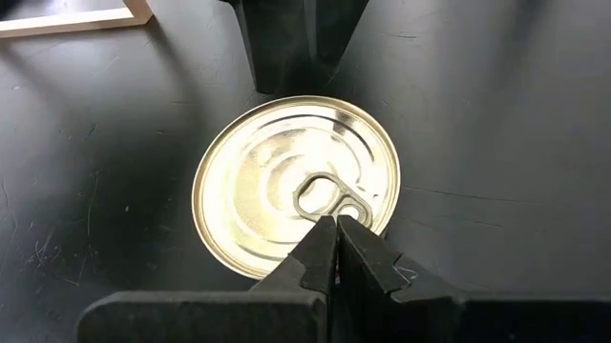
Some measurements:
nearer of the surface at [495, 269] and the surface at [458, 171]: surface at [495, 269]
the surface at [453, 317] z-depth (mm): 37
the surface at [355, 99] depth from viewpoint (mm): 198
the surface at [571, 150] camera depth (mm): 152
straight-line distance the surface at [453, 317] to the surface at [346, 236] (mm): 51
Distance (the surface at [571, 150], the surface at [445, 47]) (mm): 99
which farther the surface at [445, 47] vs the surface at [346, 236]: surface at [445, 47]
